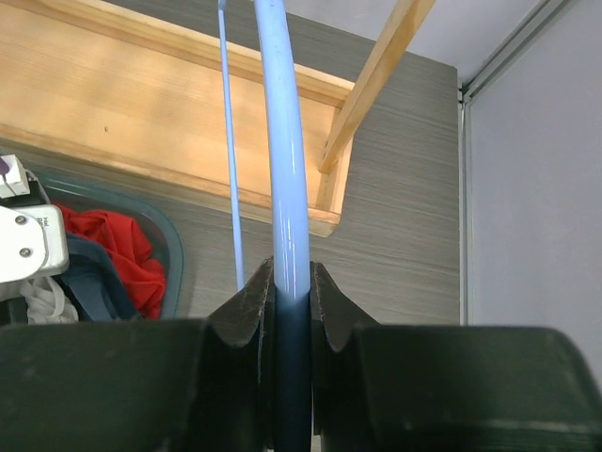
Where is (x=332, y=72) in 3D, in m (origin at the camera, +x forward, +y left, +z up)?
(0.621, -0.051, 0.258)

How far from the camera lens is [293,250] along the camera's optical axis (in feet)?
0.36

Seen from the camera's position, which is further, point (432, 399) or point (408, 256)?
point (408, 256)

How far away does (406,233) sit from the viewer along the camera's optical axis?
21.59 inches

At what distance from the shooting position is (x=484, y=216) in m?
0.58

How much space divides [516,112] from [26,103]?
70.6cm

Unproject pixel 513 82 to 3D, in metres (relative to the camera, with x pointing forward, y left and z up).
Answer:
(0.604, -0.349, 0.237)

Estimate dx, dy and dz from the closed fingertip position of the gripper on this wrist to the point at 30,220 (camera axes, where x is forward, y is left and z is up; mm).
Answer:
(70, 161, 21)

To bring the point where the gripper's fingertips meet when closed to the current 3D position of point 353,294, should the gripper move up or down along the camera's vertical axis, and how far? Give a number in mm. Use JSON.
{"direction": "down", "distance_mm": 75}

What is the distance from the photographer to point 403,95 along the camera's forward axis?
2.102 ft

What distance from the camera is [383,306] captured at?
501 millimetres

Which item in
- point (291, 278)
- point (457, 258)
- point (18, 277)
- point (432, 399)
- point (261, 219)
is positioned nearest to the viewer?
point (432, 399)

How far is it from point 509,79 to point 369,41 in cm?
25.0

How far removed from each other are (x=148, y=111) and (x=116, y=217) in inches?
8.07

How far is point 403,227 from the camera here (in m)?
0.55

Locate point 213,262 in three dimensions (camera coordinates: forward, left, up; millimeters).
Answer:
(468, 112, -47)

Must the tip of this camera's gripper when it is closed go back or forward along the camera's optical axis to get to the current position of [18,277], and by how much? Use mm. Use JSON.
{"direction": "forward", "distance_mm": 62}

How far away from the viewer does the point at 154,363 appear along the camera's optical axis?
0.03 metres

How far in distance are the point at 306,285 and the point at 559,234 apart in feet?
1.51

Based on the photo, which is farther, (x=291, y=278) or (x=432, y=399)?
(x=291, y=278)

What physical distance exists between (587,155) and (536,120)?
0.12m

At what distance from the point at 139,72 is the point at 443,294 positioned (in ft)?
1.78

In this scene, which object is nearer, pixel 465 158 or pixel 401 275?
pixel 401 275

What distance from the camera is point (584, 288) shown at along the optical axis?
397 millimetres

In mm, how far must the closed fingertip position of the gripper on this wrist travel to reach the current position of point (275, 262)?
39

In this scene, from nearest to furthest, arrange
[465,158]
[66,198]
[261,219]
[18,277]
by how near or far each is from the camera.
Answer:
[18,277]
[66,198]
[261,219]
[465,158]

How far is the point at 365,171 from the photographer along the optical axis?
22.35 inches
